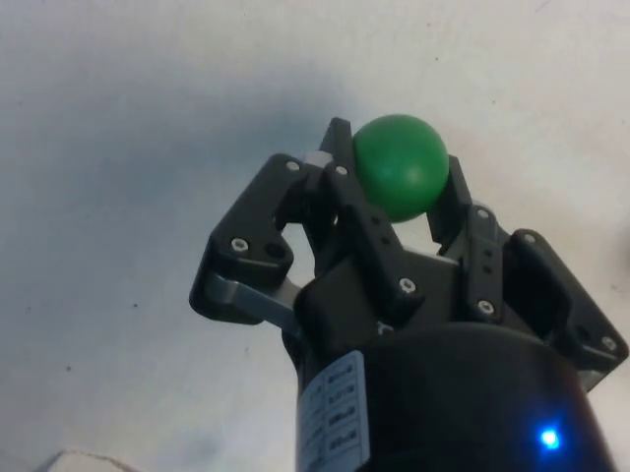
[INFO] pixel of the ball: x=401, y=166
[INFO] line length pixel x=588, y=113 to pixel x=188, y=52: 21.1 centimeters
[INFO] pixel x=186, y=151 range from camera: 33.1 centimeters
